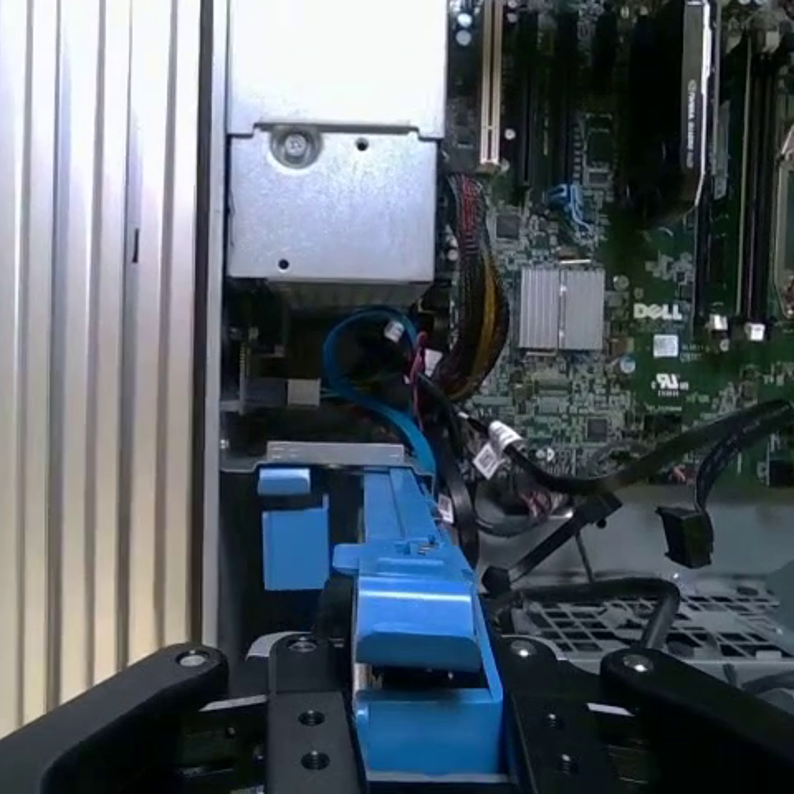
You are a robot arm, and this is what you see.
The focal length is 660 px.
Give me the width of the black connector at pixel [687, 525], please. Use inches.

0.4in

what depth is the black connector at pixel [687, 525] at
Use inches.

6.5in

